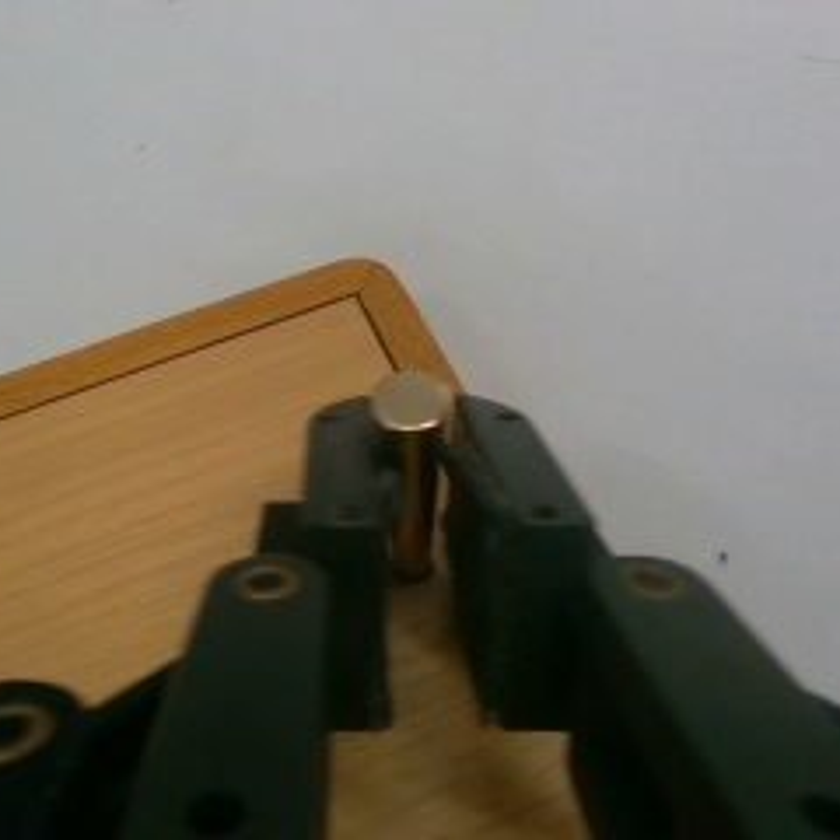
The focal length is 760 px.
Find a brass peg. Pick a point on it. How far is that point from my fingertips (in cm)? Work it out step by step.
Where the fingertips would meet: pixel (408, 463), depth ≈ 11.2 cm
Brass peg: pixel (407, 397), depth ≈ 8.9 cm
Forward = object depth - fingertip depth = 8.9 - 11.2 = -2.3 cm
Right of the fingertips ≈ -0.2 cm
Down from the fingertips ≈ -0.9 cm
Distance = √(forward² + right² + down²) = √((-2.3)² + (-0.2)² + (-0.9)²) = 2.5 cm
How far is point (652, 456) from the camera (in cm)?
14.0
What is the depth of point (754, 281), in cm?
15.8
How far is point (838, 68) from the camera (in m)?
0.191
